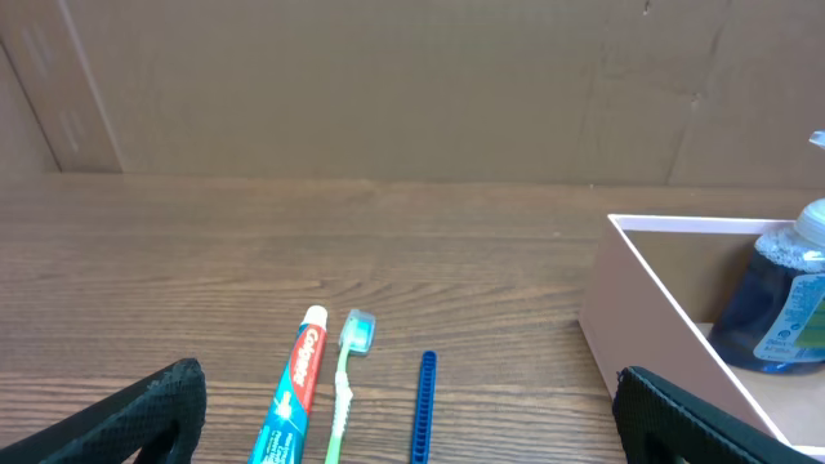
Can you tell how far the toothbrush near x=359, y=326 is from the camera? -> 334 millimeters.
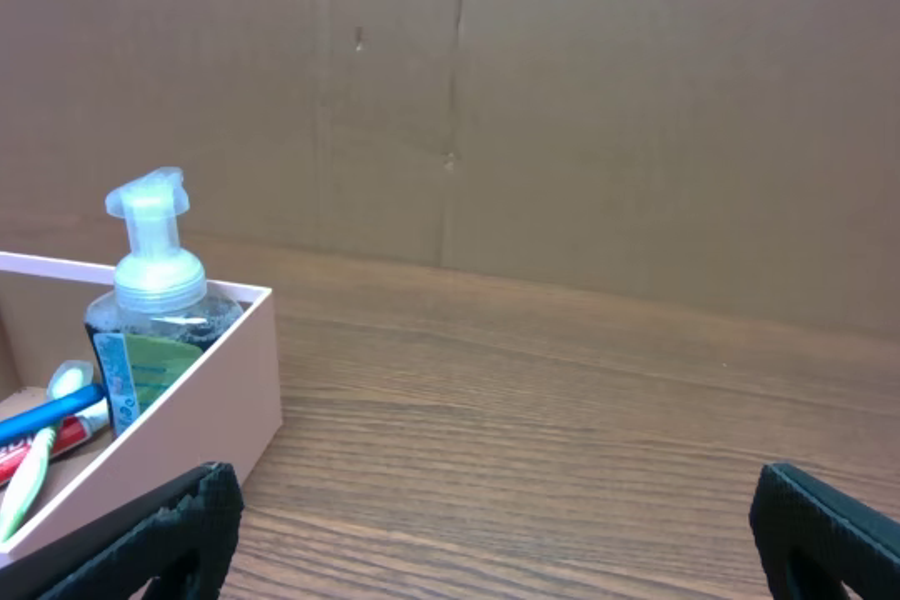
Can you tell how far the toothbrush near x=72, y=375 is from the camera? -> 335 millimeters.
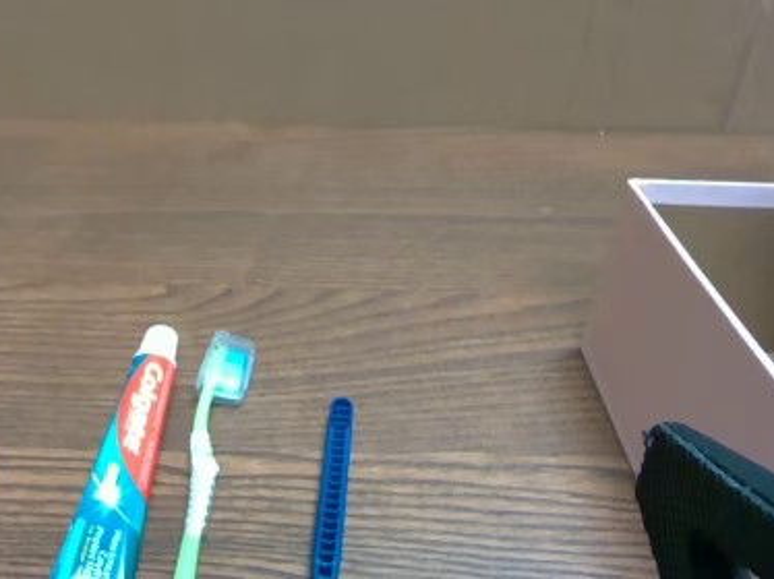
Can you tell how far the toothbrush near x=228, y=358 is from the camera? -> 331 millimeters.
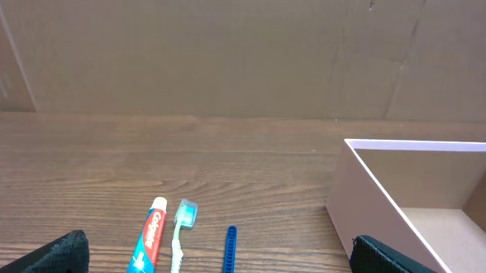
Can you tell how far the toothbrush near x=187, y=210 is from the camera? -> 334 millimeters.
